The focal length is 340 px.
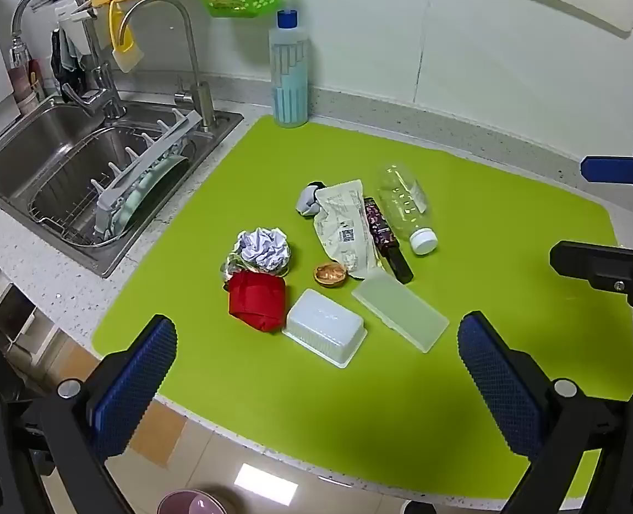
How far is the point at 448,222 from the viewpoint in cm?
44.8

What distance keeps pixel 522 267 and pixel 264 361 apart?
35.0 cm

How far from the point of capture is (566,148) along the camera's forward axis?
1.498 feet

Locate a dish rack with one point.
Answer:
[145,175]

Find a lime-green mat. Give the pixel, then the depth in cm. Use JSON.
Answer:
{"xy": [506, 284], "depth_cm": 38.7}

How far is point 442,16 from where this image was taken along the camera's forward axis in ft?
1.262

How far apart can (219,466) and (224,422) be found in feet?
2.858

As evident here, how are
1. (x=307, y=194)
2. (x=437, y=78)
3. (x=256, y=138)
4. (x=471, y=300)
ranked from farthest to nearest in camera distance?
1. (x=256, y=138)
2. (x=437, y=78)
3. (x=307, y=194)
4. (x=471, y=300)

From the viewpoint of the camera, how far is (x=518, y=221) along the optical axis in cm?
44.8

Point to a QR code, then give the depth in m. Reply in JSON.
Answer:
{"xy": [347, 235], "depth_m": 0.393}

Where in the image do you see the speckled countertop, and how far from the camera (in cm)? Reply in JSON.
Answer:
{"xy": [40, 274], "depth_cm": 38.4}

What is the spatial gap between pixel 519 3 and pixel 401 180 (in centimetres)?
33.3

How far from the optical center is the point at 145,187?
422 millimetres

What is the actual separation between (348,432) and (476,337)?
0.243m

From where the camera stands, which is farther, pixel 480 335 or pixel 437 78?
pixel 437 78

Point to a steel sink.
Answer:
(56, 157)

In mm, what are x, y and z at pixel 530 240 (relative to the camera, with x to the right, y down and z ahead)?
(315, -17, 427)

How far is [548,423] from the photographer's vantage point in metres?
0.060

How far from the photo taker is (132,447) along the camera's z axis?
94.0cm

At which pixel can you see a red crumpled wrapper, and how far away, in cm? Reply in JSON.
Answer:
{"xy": [257, 301], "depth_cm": 32.7}

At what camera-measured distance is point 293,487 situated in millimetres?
911

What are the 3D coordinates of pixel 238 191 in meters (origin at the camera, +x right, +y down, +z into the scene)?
(-0.114, -0.094, 0.479)
